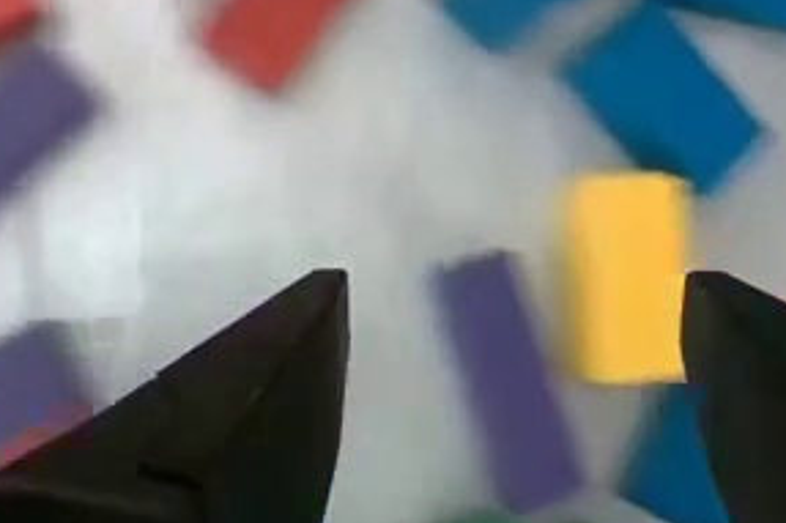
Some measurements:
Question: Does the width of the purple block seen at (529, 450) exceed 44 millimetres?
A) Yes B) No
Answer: B

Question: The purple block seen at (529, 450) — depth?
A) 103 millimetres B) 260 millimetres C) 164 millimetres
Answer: B

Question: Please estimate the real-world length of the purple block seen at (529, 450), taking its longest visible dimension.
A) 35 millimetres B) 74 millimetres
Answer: B

